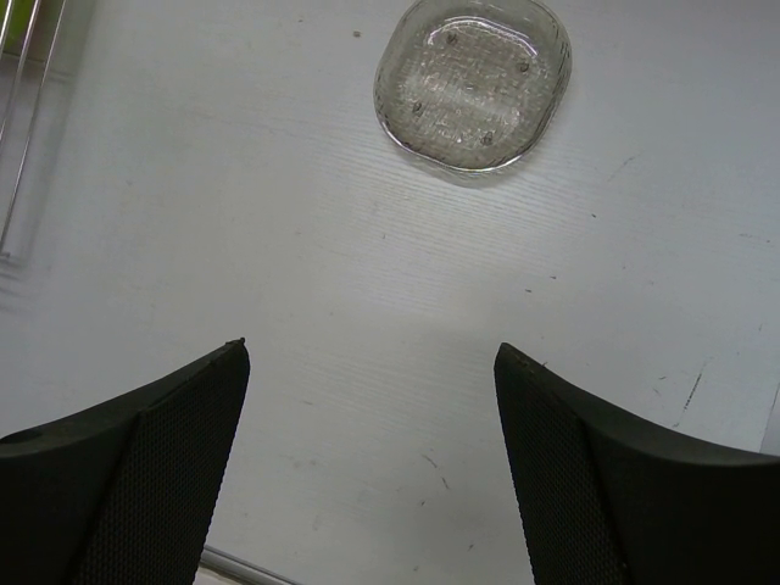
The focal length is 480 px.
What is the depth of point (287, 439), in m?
0.421
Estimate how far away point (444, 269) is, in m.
0.396
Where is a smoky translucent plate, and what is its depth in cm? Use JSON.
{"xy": [472, 73], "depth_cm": 39.3}
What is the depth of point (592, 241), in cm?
37.3
